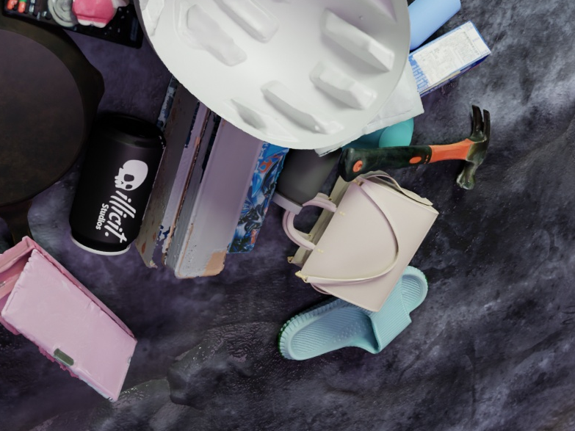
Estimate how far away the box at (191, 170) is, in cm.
77.0
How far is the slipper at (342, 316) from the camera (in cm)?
106.4
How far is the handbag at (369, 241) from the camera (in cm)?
95.8
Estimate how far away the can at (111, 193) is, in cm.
76.2
